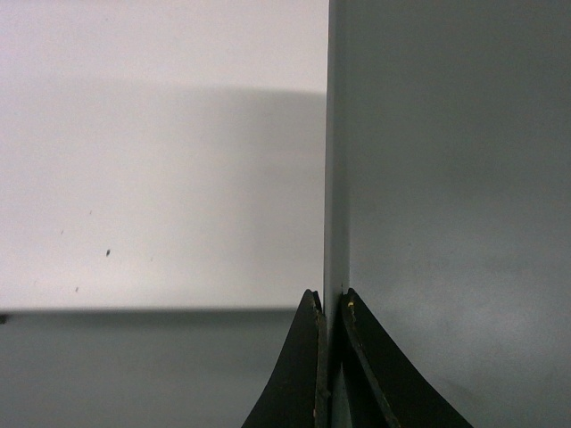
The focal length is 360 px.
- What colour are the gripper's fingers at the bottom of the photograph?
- Black
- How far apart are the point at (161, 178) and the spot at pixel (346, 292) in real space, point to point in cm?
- 20.3 cm
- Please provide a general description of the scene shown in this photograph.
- The photograph shows a close view of plain, smooth surfaces in pale and grey tones, with a large grey panel-like area occupying the right side. A dark, pointed gripper is visible at the bottom edge. A few small dark specks can be seen on the pale surface at the left.
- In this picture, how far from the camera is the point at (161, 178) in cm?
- 25.7 cm
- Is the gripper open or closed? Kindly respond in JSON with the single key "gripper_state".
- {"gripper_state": "closed"}
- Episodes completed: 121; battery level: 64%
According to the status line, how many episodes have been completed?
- A total of 121 episodes have been completed.
